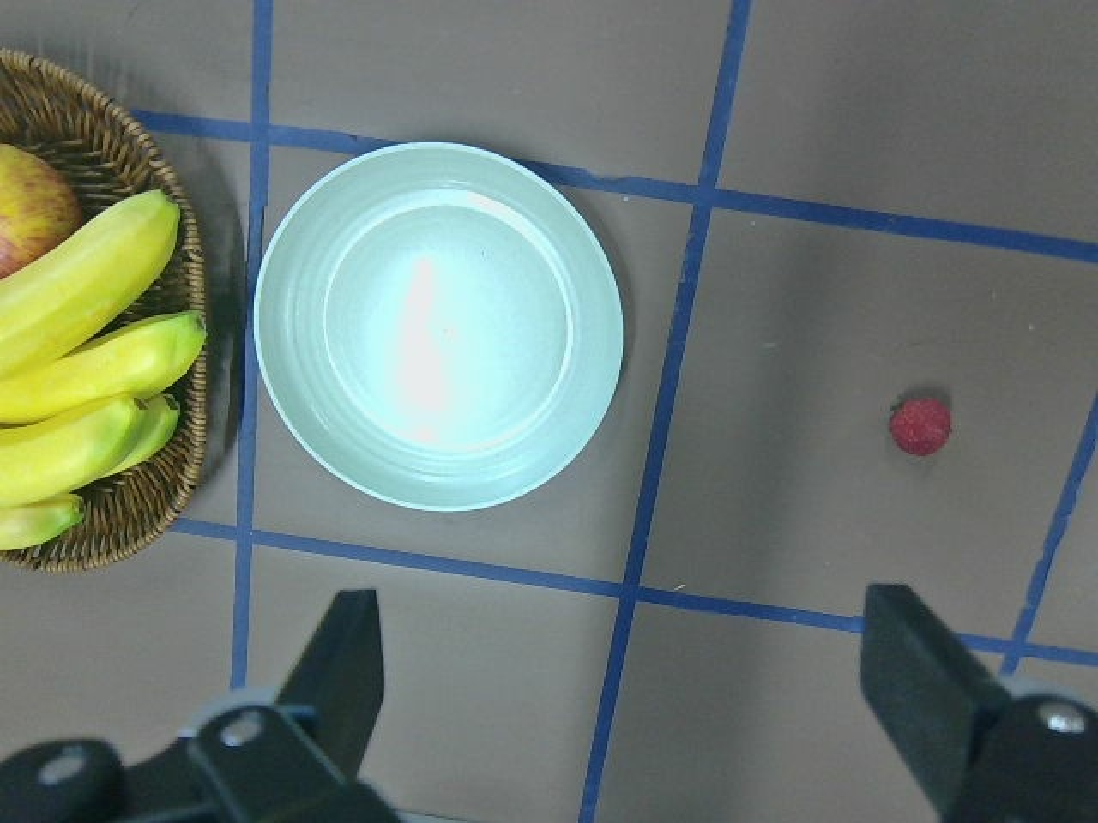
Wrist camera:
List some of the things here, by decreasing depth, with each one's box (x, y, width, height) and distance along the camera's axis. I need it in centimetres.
- light green plate: [254, 142, 369, 369]; 44.4 cm
- red raspberry: [889, 398, 63, 58]; 42.8 cm
- yellow banana: [0, 494, 84, 56]; 42.5 cm
- yellow banana: [103, 394, 77, 83]; 41.7 cm
- brown wicker basket: [0, 50, 208, 521]; 41.0 cm
- yellow banana: [0, 396, 144, 112]; 39.8 cm
- yellow banana: [0, 310, 206, 114]; 39.5 cm
- red apple: [0, 144, 82, 134]; 38.7 cm
- yellow banana: [0, 190, 180, 187]; 37.5 cm

